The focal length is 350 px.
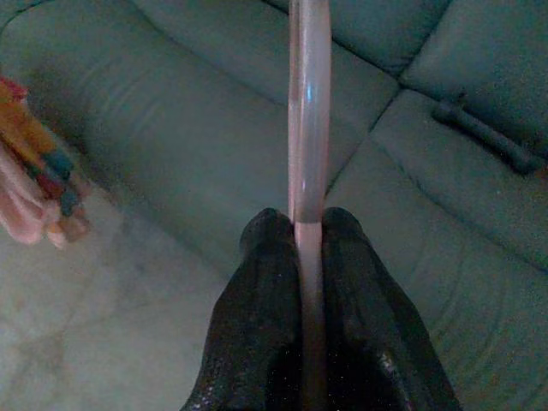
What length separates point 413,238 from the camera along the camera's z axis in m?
0.407

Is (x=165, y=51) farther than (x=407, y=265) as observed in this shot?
Yes

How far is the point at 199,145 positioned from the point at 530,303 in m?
0.431

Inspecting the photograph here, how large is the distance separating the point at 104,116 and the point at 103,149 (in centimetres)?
4.7

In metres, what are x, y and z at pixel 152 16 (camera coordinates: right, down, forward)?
(-0.204, -0.313, 0.579)

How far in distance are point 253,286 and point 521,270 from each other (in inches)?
18.57

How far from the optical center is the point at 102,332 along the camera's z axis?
65.4 centimetres

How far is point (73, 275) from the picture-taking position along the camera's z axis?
70.2 cm

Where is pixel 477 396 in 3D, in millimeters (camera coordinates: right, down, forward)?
(232, 221, 389)

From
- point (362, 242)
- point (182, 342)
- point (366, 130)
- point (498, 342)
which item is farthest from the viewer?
point (182, 342)

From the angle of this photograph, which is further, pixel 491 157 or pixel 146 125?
pixel 491 157

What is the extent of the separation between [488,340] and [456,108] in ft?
1.318

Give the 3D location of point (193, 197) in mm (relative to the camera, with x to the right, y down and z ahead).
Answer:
(-103, -6, 449)

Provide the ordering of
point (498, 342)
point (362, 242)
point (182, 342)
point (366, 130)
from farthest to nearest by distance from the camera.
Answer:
point (182, 342), point (366, 130), point (498, 342), point (362, 242)

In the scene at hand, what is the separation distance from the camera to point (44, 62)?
0.469 m

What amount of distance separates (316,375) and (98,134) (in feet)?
1.603

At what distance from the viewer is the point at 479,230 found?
1.541ft

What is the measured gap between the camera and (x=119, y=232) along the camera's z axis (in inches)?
30.53

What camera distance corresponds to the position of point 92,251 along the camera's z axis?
2.416 feet

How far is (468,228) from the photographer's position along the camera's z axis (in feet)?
1.476

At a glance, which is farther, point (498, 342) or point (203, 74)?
point (203, 74)

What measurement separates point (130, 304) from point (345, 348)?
0.726 m

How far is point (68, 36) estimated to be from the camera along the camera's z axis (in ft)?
1.569
